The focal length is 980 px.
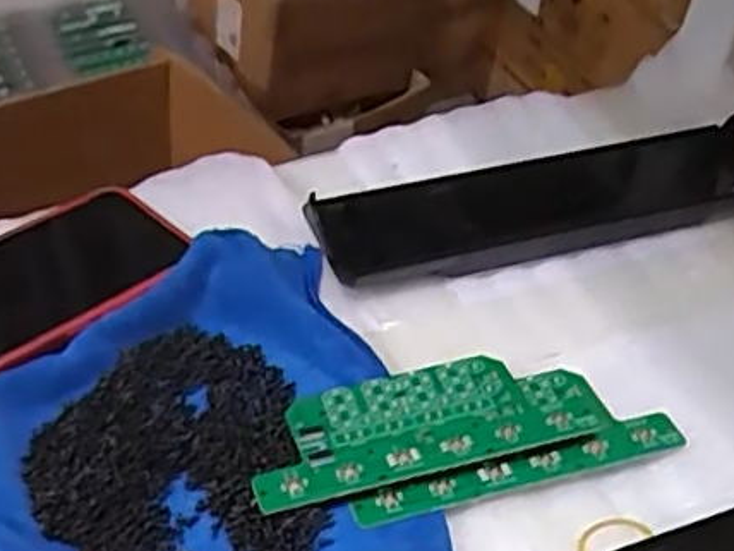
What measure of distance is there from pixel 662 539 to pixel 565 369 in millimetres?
89

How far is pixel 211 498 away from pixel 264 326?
90 millimetres

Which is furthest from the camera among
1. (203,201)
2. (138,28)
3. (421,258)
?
(138,28)

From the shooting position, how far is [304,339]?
0.424 meters

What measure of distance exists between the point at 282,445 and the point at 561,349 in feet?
0.453

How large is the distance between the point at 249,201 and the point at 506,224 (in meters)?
0.131

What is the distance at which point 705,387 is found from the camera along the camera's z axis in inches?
16.72

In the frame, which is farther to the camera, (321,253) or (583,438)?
(321,253)

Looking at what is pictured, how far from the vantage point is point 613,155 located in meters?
0.549

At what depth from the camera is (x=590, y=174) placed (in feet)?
1.766

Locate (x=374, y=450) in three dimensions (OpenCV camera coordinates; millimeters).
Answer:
(3, 68, 379)

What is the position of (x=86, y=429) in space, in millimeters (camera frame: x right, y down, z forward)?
(-111, 61, 378)

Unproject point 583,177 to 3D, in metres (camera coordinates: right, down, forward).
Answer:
(0.114, -0.051, 0.537)

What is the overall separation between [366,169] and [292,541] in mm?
234

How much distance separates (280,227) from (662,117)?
227 mm

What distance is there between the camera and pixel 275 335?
16.82 inches

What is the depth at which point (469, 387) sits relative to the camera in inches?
15.98

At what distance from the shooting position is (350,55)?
1.625 m

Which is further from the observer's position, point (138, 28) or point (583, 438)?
point (138, 28)

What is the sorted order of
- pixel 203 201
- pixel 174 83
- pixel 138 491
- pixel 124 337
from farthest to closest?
pixel 174 83, pixel 203 201, pixel 124 337, pixel 138 491

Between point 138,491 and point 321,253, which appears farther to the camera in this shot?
point 321,253

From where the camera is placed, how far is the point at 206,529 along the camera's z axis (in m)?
0.358

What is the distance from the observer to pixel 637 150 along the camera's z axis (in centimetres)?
55.2
